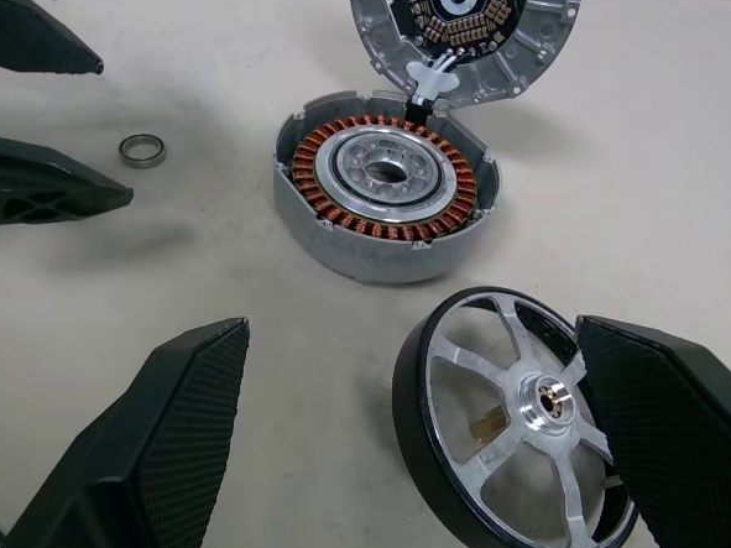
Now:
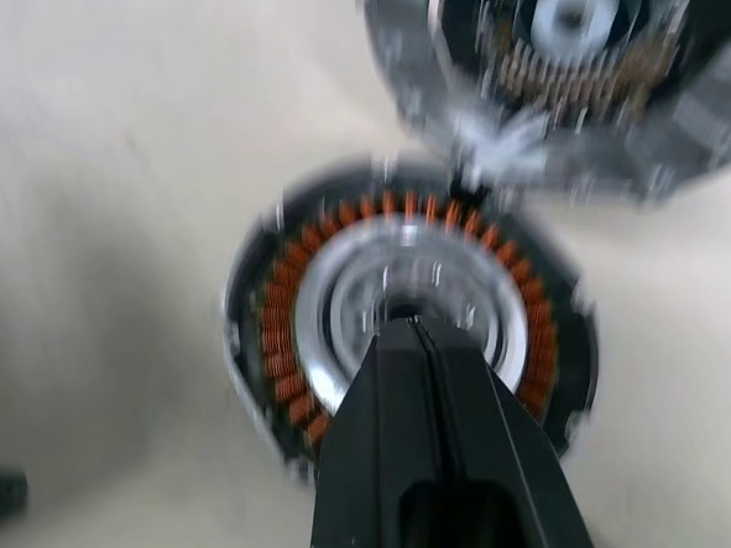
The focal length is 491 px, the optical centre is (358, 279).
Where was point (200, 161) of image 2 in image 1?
[246, 112]
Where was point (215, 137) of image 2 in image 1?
[254, 101]
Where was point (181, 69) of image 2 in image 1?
[229, 67]
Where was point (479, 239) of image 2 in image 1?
[425, 138]
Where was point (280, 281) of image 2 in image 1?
[306, 148]
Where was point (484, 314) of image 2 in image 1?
[429, 166]
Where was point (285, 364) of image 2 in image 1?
[312, 182]
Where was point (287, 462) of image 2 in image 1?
[319, 211]
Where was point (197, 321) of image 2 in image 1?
[250, 187]
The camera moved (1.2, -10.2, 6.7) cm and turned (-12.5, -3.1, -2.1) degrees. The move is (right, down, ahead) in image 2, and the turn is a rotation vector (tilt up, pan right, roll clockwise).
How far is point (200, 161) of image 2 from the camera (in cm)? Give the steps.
Match in image 1: (246, 112)
Lens distortion: small
Corrected for the turn = (246, 112) rotated by (12.5, 3.1, 2.1) degrees = (272, -21)
Parallax in y = -21 - 161 = -182 px
Pixels from centre = -21 - 279 = -300 px
Depth = (focal length · move down - pixels from centre · move ahead) / parallax = (491 · (-10.2) - (-300) · 6.7) / (-182) = (-5008.2 - (-2010)) / (-182) = -2998.2 / (-182) = 16.5 cm
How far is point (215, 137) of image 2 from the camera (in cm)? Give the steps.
Match in image 1: (254, 101)
Lens distortion: small
Corrected for the turn = (254, 101) rotated by (12.5, 3.1, 2.1) degrees = (281, -34)
Parallax in y = -34 - 137 = -171 px
Pixels from centre = -34 - 279 = -313 px
Depth = (focal length · move down - pixels from centre · move ahead) / parallax = (491 · (-10.2) - (-313) · 6.7) / (-171) = (-5008.2 - (-2097.1)) / (-171) = -2911.1 / (-171) = 17.0 cm
